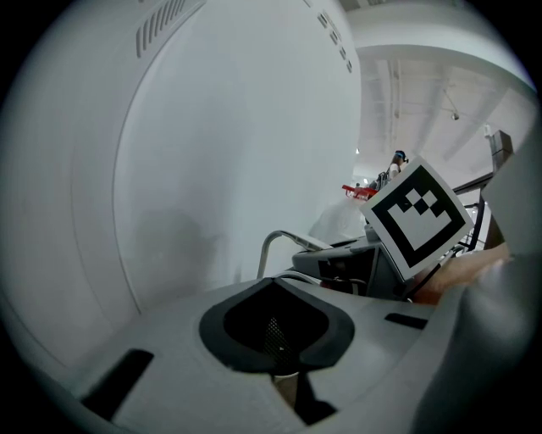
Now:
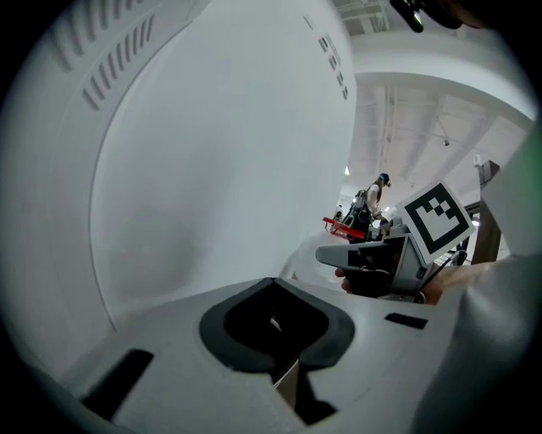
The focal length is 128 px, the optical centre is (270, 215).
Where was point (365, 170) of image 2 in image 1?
[375, 148]
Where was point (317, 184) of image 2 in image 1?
[333, 153]
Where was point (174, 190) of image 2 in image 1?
[208, 141]
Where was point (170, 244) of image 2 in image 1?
[203, 199]
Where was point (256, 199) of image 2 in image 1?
[281, 159]
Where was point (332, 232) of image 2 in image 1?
[354, 197]
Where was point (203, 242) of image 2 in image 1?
[236, 199]
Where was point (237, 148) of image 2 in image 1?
[263, 108]
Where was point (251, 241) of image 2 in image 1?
[279, 203]
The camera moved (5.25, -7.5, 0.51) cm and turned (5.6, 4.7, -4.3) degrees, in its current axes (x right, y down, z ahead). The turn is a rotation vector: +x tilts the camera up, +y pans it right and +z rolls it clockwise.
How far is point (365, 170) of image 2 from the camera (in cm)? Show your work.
Match in image 1: (375, 148)
Lens distortion: too large to triangulate
Estimated depth: about 448.2 cm
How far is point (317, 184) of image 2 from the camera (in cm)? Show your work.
Match in image 1: (333, 153)
Lens distortion: too large to triangulate
Estimated depth: about 61.0 cm
